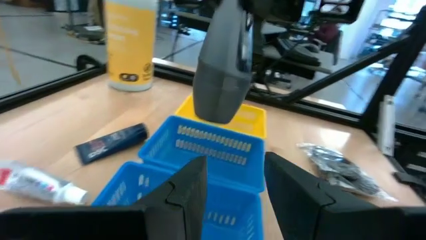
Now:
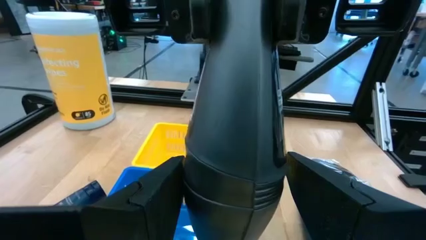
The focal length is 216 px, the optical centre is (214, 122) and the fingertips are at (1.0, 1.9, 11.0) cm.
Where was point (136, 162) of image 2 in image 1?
[177, 114]
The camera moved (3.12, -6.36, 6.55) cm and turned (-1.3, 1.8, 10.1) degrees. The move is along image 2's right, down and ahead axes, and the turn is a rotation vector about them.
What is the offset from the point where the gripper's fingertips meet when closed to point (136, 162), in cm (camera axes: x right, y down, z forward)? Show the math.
Match in image 1: (177, 114)
Lens distortion: small
Corrected for the turn = (177, 114) rotated by (1.3, -1.8, -10.1) degrees = (169, 116)
Parallax in y = 116 − 162 = -46 px
Pixels from centre = 116 − 122 = -6 px
Depth = (focal length × move down − pixels from centre × move ahead) / parallax = (216 × (-6.36) − (-6) × 6.55) / (-46) = (-1373.76 − (-39.3)) / (-46) = -1334.46 / (-46) = 29.0 cm
Right of the camera ≈ -10.6 cm
Down from the camera ≈ 5.4 cm
Offset = (right, down, depth) − fingertips = (-10.6, 5.4, 29.0) − (1.0, 1.9, 11.0) = (-11.6, 3.5, 18.0) cm
Between the fingers? no
